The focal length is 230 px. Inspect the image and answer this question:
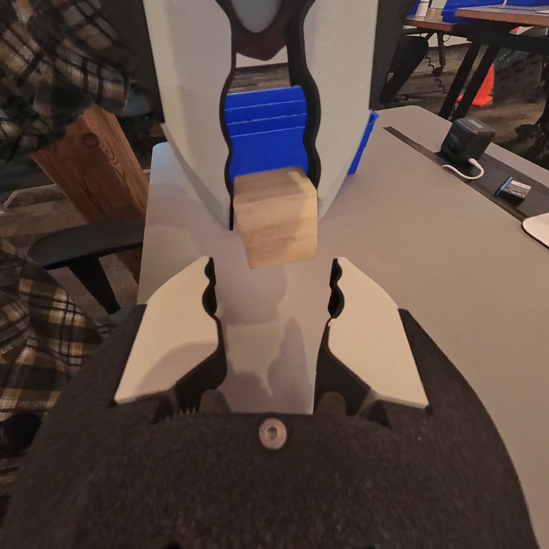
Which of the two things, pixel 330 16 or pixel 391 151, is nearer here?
pixel 330 16

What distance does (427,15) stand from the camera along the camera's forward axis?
1916 millimetres

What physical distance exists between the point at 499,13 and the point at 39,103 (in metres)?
2.21

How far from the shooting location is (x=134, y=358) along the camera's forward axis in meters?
0.07

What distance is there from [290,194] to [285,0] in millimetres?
76

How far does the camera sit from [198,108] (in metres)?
0.09

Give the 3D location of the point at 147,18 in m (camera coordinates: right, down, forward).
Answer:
(-0.040, -0.080, 0.072)

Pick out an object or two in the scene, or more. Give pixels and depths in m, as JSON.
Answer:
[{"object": "cube", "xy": [276, 220], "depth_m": 0.110}, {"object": "table", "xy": [416, 267], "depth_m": 0.313}, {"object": "black charger", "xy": [466, 142], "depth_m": 0.443}, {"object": "blue bin", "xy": [264, 133], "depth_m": 0.355}, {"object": "wooden post", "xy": [89, 160], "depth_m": 0.582}]

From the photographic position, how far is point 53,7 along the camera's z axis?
15.4 centimetres

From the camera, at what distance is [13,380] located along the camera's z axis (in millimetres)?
228

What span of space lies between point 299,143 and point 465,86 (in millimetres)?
4498

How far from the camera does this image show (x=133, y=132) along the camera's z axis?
2.04 m

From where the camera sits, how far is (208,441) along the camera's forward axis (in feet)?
0.16

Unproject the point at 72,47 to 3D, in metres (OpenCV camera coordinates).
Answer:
(-0.157, -0.176, 0.179)

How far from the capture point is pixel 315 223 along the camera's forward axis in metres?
0.11

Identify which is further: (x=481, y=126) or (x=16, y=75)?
(x=481, y=126)

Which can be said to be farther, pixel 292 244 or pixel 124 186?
pixel 124 186

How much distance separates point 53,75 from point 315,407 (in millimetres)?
379
